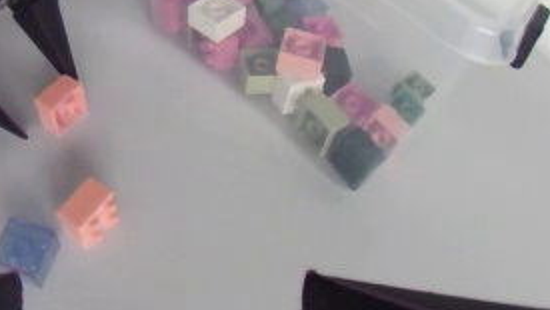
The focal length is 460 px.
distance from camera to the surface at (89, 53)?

14.1 inches

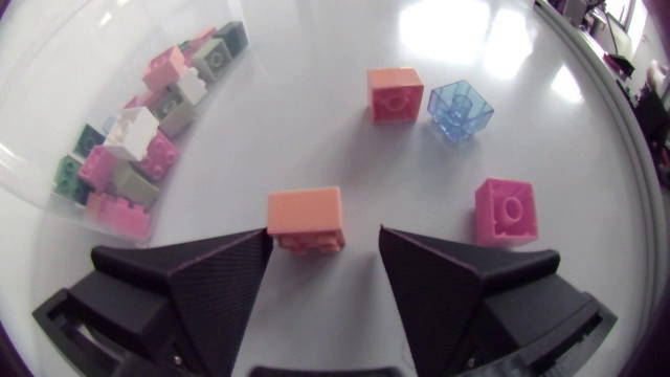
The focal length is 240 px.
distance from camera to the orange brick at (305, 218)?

3.6 inches

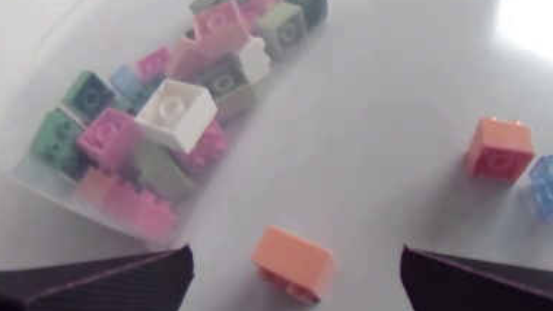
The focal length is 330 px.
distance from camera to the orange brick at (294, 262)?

5.3 inches

